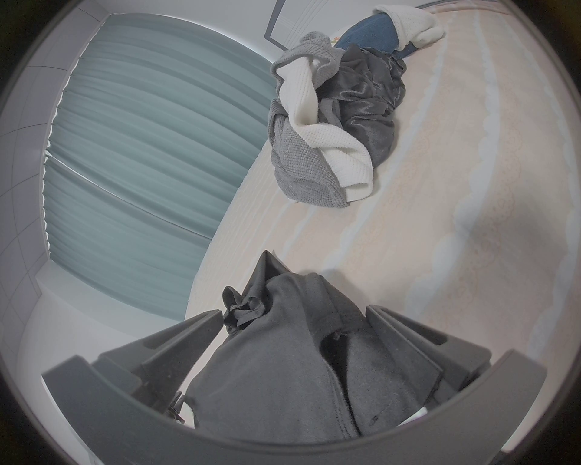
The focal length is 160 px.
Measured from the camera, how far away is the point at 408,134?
117mm

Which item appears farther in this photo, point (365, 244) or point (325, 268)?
point (325, 268)

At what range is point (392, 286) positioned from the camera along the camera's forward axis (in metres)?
0.090

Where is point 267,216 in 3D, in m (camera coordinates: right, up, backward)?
(-0.046, 0.033, -0.321)

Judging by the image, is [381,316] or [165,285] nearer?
[381,316]

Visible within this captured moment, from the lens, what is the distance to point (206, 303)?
501 millimetres

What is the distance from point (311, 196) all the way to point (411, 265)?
0.124 metres

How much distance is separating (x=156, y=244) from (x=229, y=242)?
137.6 centimetres

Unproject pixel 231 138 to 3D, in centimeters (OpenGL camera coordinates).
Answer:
(-49.4, 79.9, -116.0)

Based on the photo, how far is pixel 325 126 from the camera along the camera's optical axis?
121 mm

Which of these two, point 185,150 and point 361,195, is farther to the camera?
point 185,150

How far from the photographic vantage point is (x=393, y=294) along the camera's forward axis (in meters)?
0.087

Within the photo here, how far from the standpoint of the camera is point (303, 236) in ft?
0.636

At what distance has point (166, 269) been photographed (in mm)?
1445

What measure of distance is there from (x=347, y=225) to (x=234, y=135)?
1.401m

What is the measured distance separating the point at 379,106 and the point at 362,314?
0.570ft

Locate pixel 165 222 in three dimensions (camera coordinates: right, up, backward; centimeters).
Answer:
(-119.3, 9.8, -125.8)

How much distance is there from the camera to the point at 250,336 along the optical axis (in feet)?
0.528

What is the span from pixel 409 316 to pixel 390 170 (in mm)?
120

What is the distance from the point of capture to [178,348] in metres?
0.048

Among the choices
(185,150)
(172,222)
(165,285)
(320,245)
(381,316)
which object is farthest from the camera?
(165,285)

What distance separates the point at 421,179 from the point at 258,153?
1.414 meters

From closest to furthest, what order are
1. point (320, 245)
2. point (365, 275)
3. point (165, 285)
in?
1. point (365, 275)
2. point (320, 245)
3. point (165, 285)
